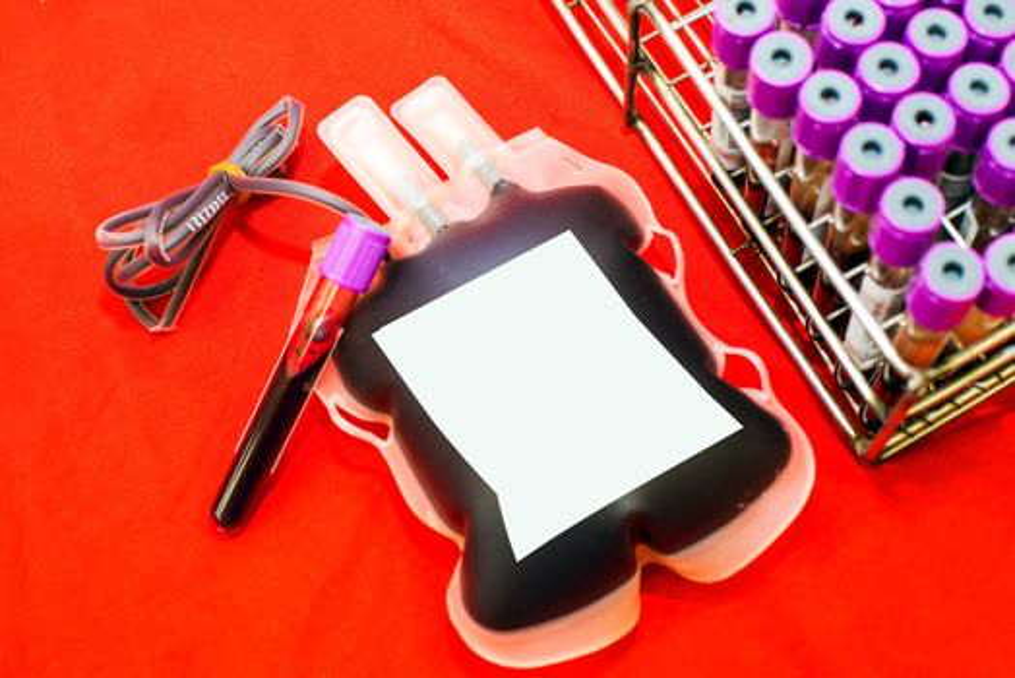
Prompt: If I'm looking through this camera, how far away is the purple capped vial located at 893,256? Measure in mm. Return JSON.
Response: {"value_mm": 397}

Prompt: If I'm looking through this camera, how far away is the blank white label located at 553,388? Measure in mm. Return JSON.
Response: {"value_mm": 457}

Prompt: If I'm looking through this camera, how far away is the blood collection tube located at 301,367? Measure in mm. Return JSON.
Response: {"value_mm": 461}

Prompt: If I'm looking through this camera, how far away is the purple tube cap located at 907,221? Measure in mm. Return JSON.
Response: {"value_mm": 392}

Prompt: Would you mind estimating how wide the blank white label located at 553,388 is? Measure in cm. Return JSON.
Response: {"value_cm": 5.9}

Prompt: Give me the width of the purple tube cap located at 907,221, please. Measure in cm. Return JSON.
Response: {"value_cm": 1.4}

